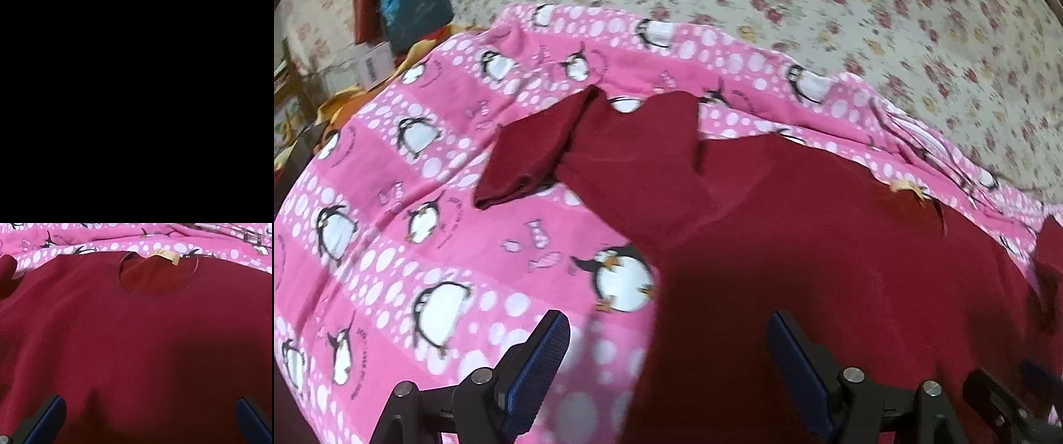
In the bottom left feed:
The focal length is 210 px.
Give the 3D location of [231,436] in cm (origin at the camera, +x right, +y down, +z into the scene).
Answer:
(6.0, 6.6, 11.0)

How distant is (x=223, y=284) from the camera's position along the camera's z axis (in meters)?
0.21

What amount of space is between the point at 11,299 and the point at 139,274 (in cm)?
17.7

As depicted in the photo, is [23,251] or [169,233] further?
[23,251]

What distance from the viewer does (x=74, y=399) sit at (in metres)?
0.14

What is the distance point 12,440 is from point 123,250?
27.9 centimetres

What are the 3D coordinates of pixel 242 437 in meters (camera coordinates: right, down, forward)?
(0.068, 0.067, 0.107)

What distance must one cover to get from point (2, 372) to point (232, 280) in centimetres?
25.7

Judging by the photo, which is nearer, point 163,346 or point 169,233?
point 163,346

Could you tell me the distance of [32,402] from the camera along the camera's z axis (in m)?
0.14

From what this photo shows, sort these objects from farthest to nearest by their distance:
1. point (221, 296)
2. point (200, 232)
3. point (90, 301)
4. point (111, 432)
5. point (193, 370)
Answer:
point (200, 232)
point (90, 301)
point (221, 296)
point (193, 370)
point (111, 432)

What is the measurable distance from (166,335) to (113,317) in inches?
2.20

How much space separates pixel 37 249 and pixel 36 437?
0.40 metres

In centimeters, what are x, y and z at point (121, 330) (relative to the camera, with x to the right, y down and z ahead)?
(-1.3, -0.2, 18.5)

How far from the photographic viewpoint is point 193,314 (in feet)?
0.61

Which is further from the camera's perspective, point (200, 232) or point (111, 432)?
point (200, 232)

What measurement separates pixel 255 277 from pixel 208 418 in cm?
17.4

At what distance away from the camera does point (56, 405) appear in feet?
0.33

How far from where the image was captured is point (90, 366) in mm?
163

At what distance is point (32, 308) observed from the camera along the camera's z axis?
223 mm

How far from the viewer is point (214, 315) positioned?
0.594 feet

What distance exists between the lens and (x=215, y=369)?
0.477 feet

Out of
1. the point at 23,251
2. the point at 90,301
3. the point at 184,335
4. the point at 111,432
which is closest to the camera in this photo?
the point at 111,432
